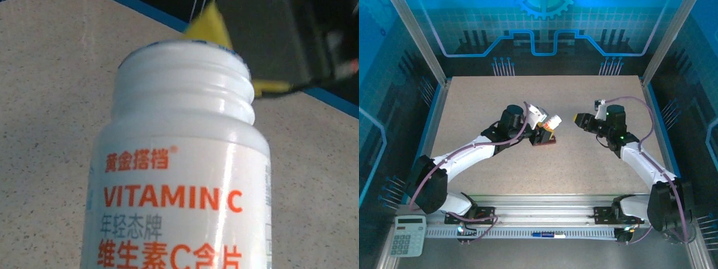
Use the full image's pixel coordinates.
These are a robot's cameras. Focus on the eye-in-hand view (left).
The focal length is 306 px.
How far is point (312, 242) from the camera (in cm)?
36.0
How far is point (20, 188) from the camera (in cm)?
32.7
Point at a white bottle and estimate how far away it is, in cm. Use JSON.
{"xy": [178, 222], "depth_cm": 5.3}
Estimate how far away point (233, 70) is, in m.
0.066
